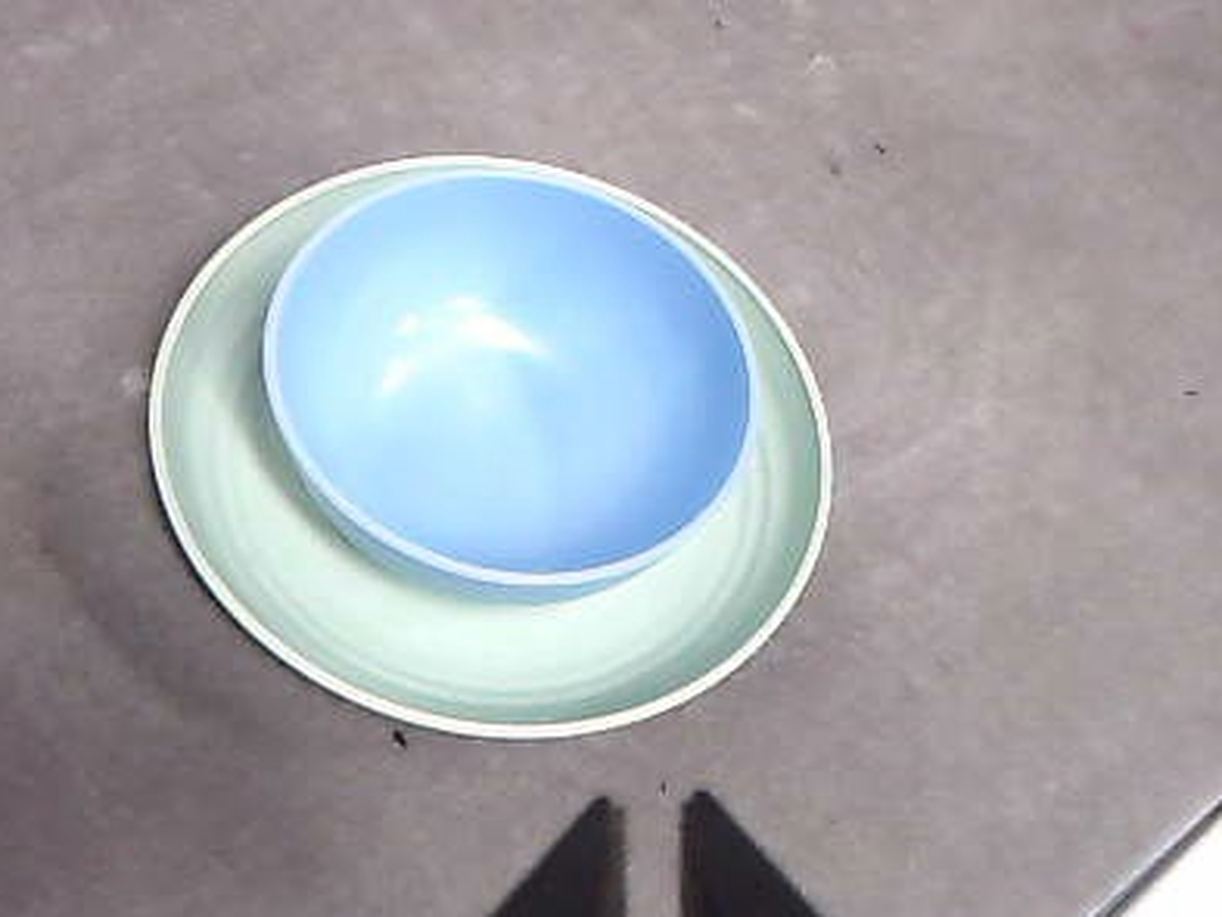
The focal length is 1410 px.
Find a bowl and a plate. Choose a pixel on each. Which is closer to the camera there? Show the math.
Bowl: at (511, 374), depth ≈ 44.3 cm
Plate: at (467, 666), depth ≈ 39.3 cm
Compare the depths: 39.3 < 44.3
Closer to the camera: plate
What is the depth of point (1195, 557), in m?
0.479
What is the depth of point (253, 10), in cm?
50.6
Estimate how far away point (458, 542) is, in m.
0.410
